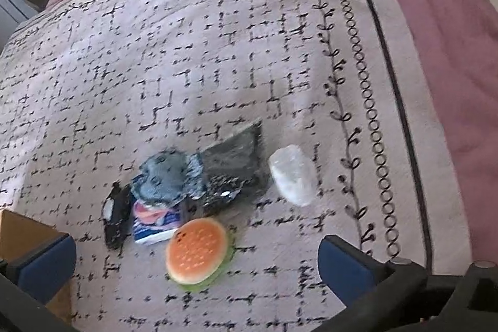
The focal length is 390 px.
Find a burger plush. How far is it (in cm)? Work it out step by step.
Location: (196, 250)
Edges: (176, 283), (219, 222)
Size in pixels = √((219 − 176)² + (283 − 222)²) = 75 px
True size ≈ 6.2 cm
Depth = focal length × true size / size in pixels = 390 × 6.2 / 75 = 32.2 cm
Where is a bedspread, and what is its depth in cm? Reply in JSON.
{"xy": [184, 49], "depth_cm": 48.4}
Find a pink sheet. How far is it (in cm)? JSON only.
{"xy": [472, 59], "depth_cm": 27.8}
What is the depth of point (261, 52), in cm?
42.4
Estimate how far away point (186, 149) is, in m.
0.41
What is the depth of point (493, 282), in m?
0.07
